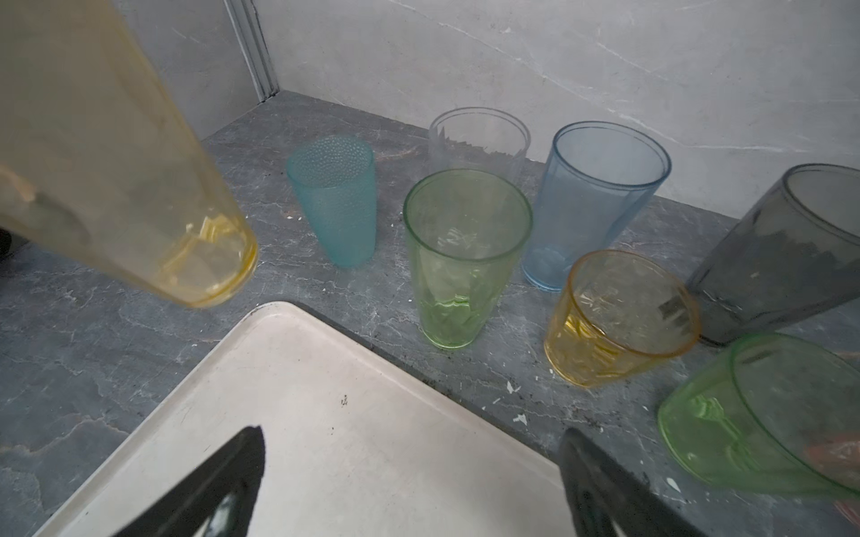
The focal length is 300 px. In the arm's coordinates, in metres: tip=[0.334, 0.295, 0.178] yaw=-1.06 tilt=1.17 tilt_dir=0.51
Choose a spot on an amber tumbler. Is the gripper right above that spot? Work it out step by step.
Amber tumbler: at (616, 280)
Spot straight below the gripper: (417, 498)
Gap right in the image: about 0.164 m
Gap up in the image: about 0.131 m
Image right, in the arm's axes = (cos(yaw), sin(yaw)) = (cos(-1.06), sin(-1.06)) = (0.489, -0.872)
Image up, in the arm's axes = (-sin(yaw), cos(yaw)) = (0.872, 0.489)
Move = gap right * image right + gap up * image up = 0.164 * (0.489, -0.872) + 0.131 * (0.872, 0.489) = (0.194, -0.079) m
Target = tip + move = (0.334, 0.295) + (0.194, -0.079) = (0.528, 0.216) m
Length of the move = sqrt(0.194^2 + (-0.079)^2) = 0.209 m
Lined up (within 0.02 m)? 0.209 >= 0.02, so no
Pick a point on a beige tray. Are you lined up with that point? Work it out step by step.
Beige tray: at (383, 461)
Spot straight below the gripper: (417, 498)
Gap right in the image: about -0.027 m
Gap up in the image: about 0.022 m
Image right, in the arm's axes = (cos(yaw), sin(yaw)) = (cos(-1.06), sin(-1.06)) = (0.489, -0.872)
Image up, in the arm's axes = (-sin(yaw), cos(yaw)) = (0.872, 0.489)
Move = gap right * image right + gap up * image up = -0.027 * (0.489, -0.872) + 0.022 * (0.872, 0.489) = (0.006, 0.034) m
Target = tip + move = (0.334, 0.295) + (0.006, 0.034) = (0.340, 0.329) m
Length of the move = sqrt(0.006^2 + 0.034^2) = 0.035 m
Lined up (within 0.02 m)? 0.035 >= 0.02, so no
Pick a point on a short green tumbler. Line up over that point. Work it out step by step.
Short green tumbler: at (759, 424)
Spot straight below the gripper: (417, 498)
Gap right in the image: about 0.184 m
Gap up in the image: about 0.024 m
Image right, in the arm's axes = (cos(yaw), sin(yaw)) = (cos(-1.06), sin(-1.06)) = (0.489, -0.872)
Image up, in the arm's axes = (-sin(yaw), cos(yaw)) = (0.872, 0.489)
Move = gap right * image right + gap up * image up = 0.184 * (0.489, -0.872) + 0.024 * (0.872, 0.489) = (0.111, -0.149) m
Target = tip + move = (0.334, 0.295) + (0.111, -0.149) = (0.445, 0.146) m
Length of the move = sqrt(0.111^2 + (-0.149)^2) = 0.186 m
Lined up already (within 0.02 m)? 0.186 >= 0.02, so no
